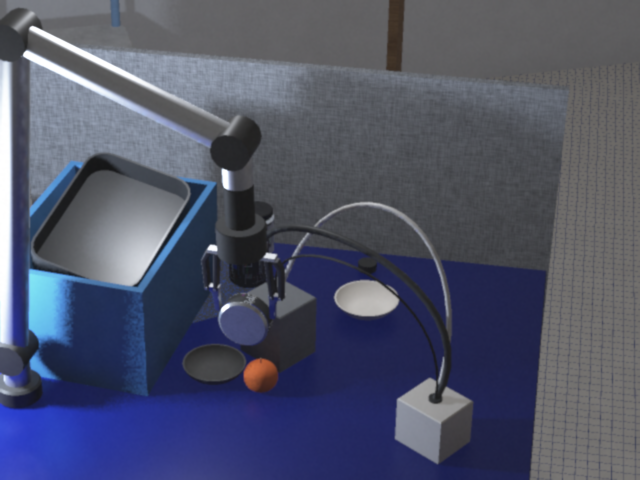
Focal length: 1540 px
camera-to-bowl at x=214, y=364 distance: 2.82 m
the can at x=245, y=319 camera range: 2.50 m
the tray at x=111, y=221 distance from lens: 2.86 m
